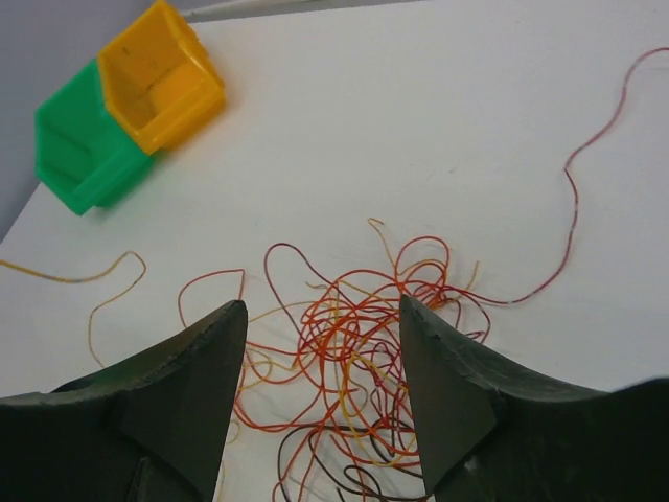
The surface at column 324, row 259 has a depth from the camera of 0.35 m.
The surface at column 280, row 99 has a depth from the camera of 0.46 m.
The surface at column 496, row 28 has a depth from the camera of 0.37 m.
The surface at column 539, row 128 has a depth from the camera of 0.31 m.
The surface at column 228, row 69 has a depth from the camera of 0.54 m.
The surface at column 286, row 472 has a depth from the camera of 0.29 m.
